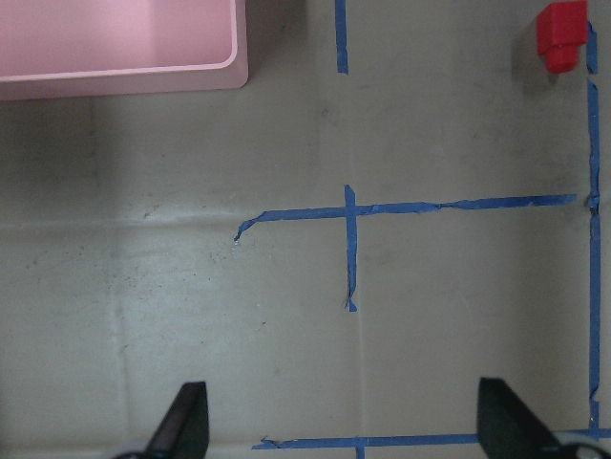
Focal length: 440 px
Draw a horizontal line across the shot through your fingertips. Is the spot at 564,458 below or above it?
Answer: Below.
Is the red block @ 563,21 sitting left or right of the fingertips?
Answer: Right.
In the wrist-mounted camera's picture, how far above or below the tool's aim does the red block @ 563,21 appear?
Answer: Up 21.5 centimetres.
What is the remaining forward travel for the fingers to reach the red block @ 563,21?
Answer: 25.8 centimetres.
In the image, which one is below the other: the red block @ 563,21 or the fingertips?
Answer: The fingertips.
